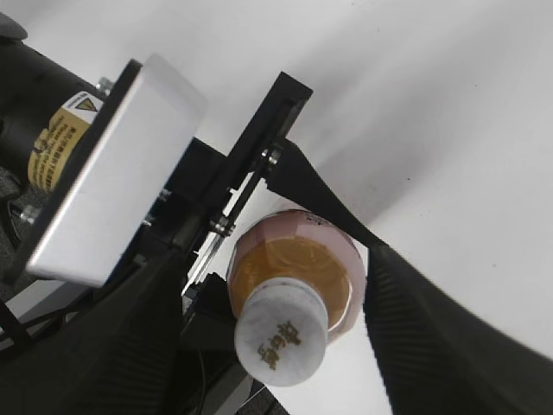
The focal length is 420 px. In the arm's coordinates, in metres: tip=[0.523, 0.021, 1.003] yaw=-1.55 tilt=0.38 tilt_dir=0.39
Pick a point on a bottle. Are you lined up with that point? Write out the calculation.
Bottle: pixel (281, 311)
Spot straight below the gripper: (290, 244)
Gap right in the picture ≈ 0.001 m
Gap up in the picture ≈ -0.013 m
Picture right, in the arm's axes = (cos(yaw), sin(yaw)) = (cos(-1.55), sin(-1.55)) = (0.021, -1.000)
Picture up, in the arm's axes = (-sin(yaw), cos(yaw)) = (1.000, 0.021)
Move = gap right · picture right + gap up · picture up = 0.001 · (0.021, -1.000) + (-0.013) · (1.000, 0.021) = (-0.013, -0.001) m
Target = tip + move = (0.523, 0.021) + (-0.013, -0.001) = (0.510, 0.020) m
Distance to move = √((-0.013)² + (-0.001)²) = 0.013 m
Lined up (within 0.02 m)? 0.013 < 0.02, so yes
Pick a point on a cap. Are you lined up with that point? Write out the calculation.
Cap: pixel (281, 336)
Spot straight below the gripper: (290, 244)
Gap right in the picture ≈ 0.001 m
Gap up in the picture ≈ -0.020 m
Picture right, in the arm's axes = (cos(yaw), sin(yaw)) = (cos(-1.55), sin(-1.55)) = (0.021, -1.000)
Picture up, in the arm's axes = (-sin(yaw), cos(yaw)) = (1.000, 0.021)
Move = gap right · picture right + gap up · picture up = 0.001 · (0.021, -1.000) + (-0.020) · (1.000, 0.021) = (-0.020, -0.001) m
Target = tip + move = (0.523, 0.021) + (-0.020, -0.001) = (0.503, 0.020) m
Distance to move = √((-0.020)² + (-0.001)²) = 0.02002 m
Lined up (within 0.02 m)? 0.02002 ≥ 0.02, so no
